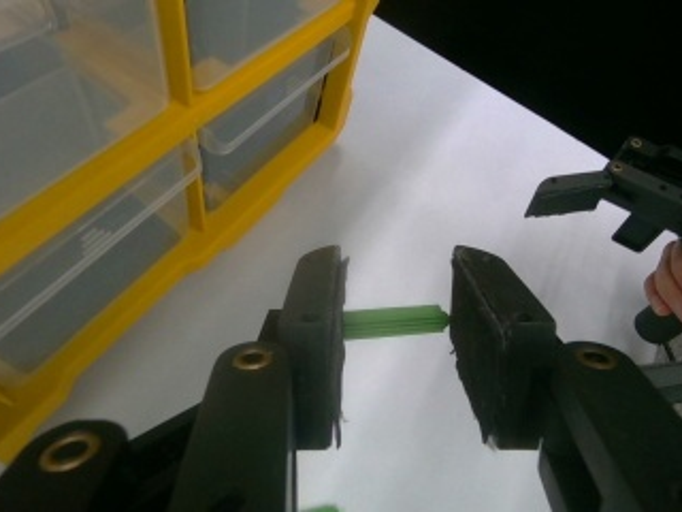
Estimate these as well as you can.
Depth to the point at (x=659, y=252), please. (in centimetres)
36.6 cm.
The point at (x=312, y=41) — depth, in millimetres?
232 mm.
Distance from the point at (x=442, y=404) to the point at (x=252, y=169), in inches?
7.2 in.
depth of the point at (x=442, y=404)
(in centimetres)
27.6 cm.
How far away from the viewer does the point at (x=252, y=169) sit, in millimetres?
288 mm.
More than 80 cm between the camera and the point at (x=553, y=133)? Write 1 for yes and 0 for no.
0
